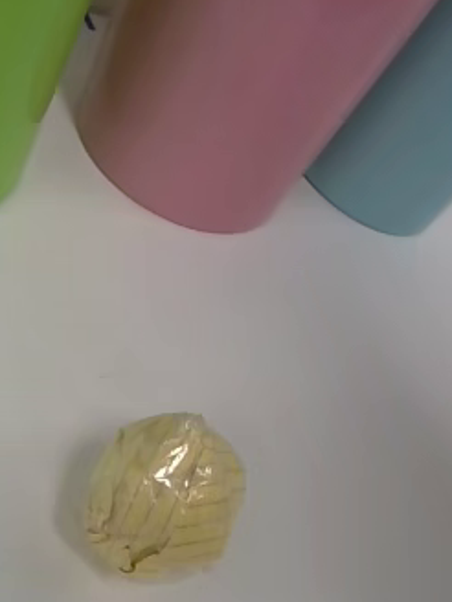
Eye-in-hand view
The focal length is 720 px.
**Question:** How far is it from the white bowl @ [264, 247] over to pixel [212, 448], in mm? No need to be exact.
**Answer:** I don't see the white bowl anywhere in the frame.

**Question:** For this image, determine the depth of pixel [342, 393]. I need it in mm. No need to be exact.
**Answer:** Roughly 430 mm from the viewpoint.

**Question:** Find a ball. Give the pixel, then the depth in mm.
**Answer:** [162, 496], 271 mm

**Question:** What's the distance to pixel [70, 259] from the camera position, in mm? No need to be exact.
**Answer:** Roughly 400 mm.

